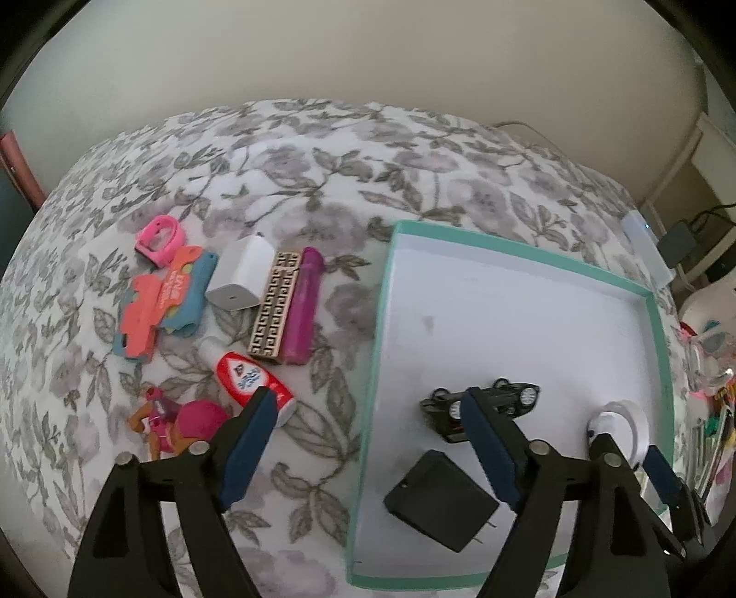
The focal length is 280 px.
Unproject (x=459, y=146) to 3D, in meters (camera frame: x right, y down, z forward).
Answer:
(0.115, -0.210, 0.292)

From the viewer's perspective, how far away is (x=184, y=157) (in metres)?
0.28

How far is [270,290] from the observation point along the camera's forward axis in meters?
0.18

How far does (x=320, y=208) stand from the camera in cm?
22.4

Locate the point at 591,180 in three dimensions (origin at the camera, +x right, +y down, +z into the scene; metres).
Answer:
(0.361, -0.218, 0.306)

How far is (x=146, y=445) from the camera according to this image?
5.64 inches

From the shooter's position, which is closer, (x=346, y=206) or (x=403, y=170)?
(x=346, y=206)

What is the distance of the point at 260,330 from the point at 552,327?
21.9cm

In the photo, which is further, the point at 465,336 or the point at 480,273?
the point at 480,273

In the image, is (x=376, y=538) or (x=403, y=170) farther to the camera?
(x=403, y=170)

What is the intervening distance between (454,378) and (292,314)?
113 millimetres

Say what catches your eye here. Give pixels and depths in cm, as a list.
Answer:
- red bottle (244,375): 15.4 cm
- black toy car (511,398): 13.8 cm
- teal-rimmed white tray (385,295): 17.0 cm
- white charger (239,274): 16.5 cm
- black charger block (439,499): 11.8 cm
- patterned bar (275,308): 17.9 cm

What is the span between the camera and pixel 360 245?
21.9 cm

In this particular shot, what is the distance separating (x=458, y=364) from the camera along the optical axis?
0.18m

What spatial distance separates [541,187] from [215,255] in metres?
0.36

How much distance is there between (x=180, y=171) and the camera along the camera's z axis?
268 millimetres

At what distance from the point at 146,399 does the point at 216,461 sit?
15.5 centimetres

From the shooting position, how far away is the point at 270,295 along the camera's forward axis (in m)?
0.18
